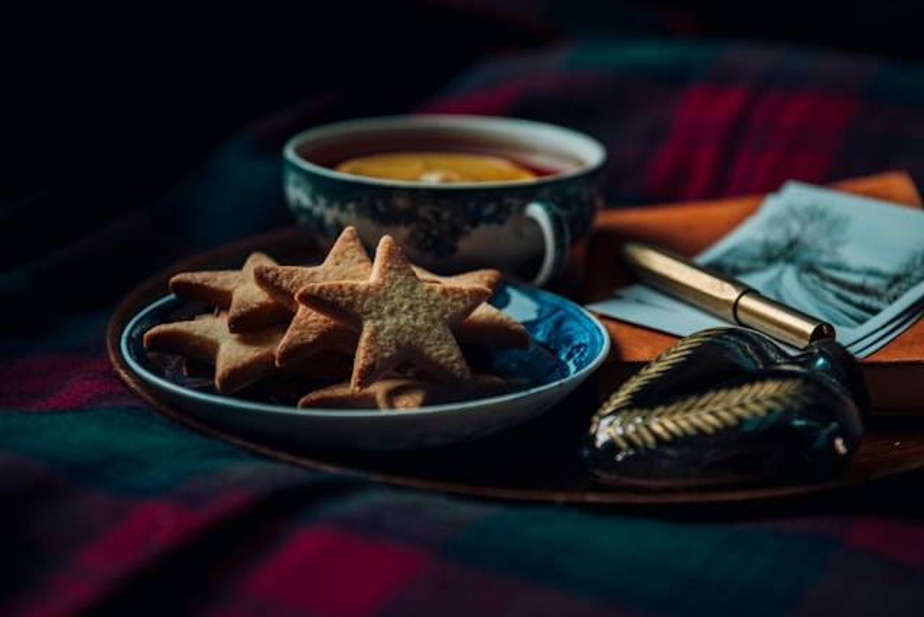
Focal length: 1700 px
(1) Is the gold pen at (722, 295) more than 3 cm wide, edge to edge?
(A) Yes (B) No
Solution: B
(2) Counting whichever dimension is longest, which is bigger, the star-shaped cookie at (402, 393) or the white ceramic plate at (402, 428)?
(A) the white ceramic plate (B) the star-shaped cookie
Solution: A
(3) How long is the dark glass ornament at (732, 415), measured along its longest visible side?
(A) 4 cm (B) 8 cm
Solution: B
